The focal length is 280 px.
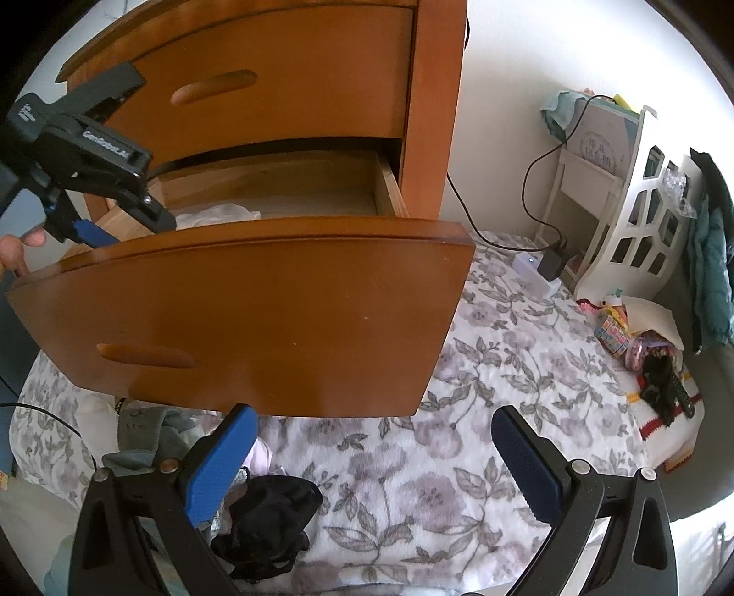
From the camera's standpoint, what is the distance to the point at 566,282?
534 mm

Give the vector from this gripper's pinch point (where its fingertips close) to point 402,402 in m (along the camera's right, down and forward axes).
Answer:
(0.020, 0.016, 0.051)

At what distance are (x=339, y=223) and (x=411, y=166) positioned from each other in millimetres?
192

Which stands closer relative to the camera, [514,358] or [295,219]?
[295,219]

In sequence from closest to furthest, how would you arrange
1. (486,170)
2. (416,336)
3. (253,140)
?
(416,336) < (253,140) < (486,170)

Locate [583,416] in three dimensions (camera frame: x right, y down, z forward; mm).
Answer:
(317, 140, 314)

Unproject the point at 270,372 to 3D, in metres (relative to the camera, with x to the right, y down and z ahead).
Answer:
(-0.056, 0.028, 0.149)

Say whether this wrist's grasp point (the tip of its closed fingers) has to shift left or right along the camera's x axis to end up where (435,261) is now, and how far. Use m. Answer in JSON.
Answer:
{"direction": "right", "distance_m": 0.023}

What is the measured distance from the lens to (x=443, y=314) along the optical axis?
122 millimetres

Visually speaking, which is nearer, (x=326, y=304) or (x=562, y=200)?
(x=326, y=304)

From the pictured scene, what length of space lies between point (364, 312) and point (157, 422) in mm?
191

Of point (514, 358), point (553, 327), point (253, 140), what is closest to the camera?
point (253, 140)

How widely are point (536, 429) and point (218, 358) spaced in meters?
0.37

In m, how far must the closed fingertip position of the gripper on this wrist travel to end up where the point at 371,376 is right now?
0.03

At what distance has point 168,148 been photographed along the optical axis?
7.82 inches

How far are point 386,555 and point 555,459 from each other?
0.789 ft

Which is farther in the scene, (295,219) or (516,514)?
(516,514)

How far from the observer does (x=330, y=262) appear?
101 mm

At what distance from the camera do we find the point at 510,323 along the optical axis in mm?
438

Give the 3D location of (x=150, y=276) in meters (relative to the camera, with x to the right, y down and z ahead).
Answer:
(-0.099, -0.021, 0.096)

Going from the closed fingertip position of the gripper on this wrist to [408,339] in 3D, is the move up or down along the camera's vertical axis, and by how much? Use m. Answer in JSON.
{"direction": "up", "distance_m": 0.029}

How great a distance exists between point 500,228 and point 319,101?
2.027 feet

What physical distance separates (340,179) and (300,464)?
36.1 centimetres

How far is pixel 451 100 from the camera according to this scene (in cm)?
19.0

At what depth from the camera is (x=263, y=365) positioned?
145mm

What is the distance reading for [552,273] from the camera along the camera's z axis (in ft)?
1.54

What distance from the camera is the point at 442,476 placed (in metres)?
0.27
